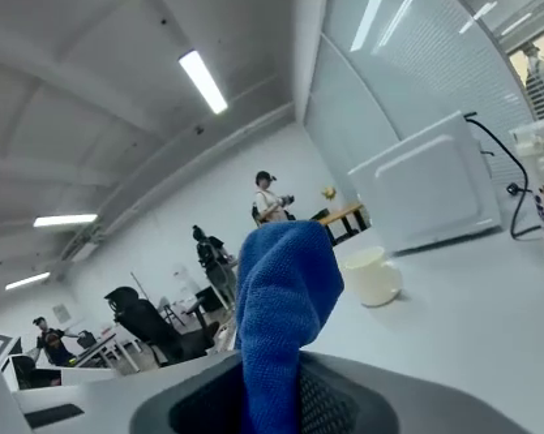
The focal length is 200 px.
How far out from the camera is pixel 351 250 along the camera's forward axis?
705mm

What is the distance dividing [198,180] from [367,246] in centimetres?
391.0

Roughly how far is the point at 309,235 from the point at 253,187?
12.534ft

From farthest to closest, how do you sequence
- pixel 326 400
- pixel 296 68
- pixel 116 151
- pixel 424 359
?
pixel 116 151, pixel 296 68, pixel 424 359, pixel 326 400

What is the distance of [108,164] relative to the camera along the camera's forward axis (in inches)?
123.09

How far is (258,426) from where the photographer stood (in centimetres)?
6.0

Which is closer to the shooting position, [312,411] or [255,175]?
[312,411]

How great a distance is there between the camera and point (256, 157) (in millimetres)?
3913

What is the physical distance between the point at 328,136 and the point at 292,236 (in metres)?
3.29

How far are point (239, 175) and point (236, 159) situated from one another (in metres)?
0.34

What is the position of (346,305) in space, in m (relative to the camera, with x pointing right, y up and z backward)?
(0.163, -0.188, -0.385)

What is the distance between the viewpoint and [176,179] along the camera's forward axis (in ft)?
12.51

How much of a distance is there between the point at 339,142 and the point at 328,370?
3.04m

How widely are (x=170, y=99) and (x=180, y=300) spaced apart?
387.9 centimetres

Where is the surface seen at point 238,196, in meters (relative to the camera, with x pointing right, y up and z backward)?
(-0.660, 0.417, -3.879)

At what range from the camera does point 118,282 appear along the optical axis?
3.99 m

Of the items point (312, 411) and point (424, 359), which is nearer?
point (312, 411)

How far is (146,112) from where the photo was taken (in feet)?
9.24

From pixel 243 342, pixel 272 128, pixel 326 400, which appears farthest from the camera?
pixel 272 128

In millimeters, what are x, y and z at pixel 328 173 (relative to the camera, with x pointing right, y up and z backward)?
(1048, 824, -3694)

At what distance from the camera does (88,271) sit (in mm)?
4141

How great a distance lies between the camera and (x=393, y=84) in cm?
130.7

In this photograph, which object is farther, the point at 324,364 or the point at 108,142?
the point at 108,142
